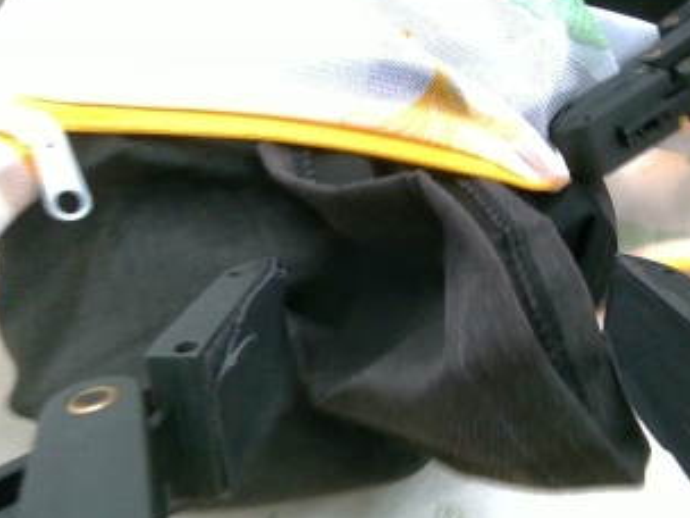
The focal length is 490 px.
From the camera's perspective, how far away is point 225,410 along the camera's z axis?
0.247 ft

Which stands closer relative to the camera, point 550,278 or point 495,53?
point 550,278

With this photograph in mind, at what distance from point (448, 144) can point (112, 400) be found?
0.087 metres

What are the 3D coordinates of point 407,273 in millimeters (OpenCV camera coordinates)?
(13, 3, 100)

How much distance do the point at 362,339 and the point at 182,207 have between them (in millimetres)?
50

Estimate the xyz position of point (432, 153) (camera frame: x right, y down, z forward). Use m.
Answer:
(0.021, -0.025, 0.115)

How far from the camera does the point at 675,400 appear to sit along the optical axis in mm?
71

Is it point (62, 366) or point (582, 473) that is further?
point (62, 366)

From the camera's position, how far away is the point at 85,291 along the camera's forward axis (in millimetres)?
115

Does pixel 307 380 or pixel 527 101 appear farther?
pixel 527 101

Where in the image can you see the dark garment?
[427, 326]

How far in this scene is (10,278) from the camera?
0.390ft

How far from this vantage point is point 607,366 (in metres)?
0.085

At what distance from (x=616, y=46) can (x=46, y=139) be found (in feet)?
0.588

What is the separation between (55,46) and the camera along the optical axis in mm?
133

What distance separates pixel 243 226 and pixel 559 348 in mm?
70

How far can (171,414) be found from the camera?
7.2 centimetres

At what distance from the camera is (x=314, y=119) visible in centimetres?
10.5
